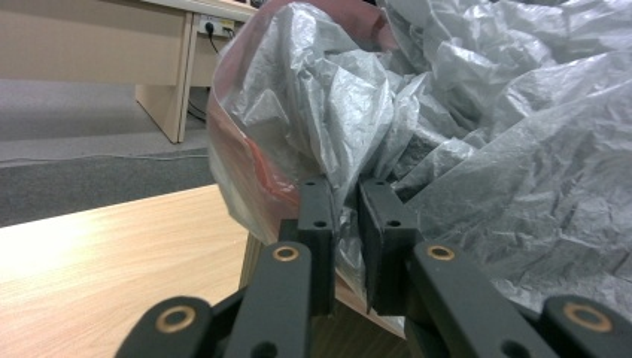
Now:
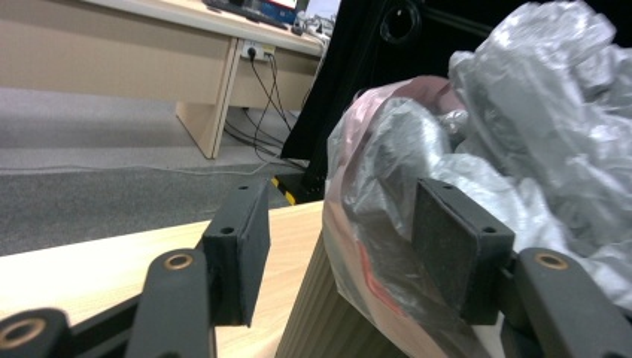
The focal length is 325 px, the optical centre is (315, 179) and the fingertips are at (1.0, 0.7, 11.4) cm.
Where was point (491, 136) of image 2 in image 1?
[411, 49]
